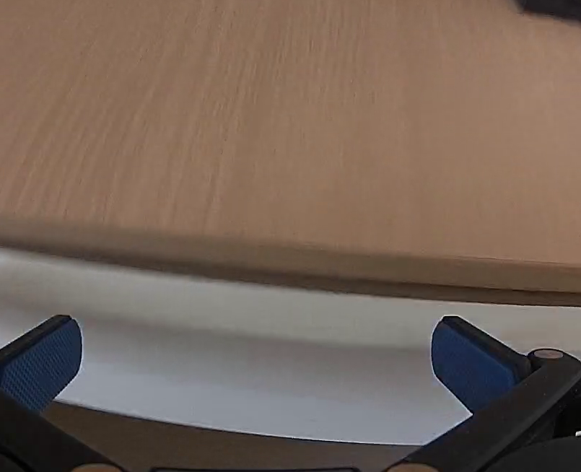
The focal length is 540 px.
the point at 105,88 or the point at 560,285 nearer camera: the point at 560,285
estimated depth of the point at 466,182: 172 millimeters
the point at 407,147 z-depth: 179 millimeters
